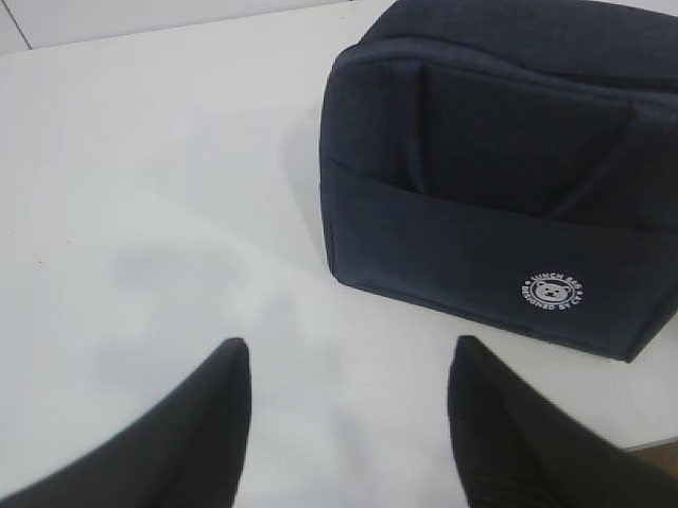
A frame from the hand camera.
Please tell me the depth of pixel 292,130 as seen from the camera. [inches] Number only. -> 20
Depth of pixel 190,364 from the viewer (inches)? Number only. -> 15
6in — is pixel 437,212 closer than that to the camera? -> no
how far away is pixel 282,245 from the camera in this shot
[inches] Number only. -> 17
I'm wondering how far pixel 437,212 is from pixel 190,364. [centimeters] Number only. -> 21
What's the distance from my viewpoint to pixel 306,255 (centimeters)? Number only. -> 43
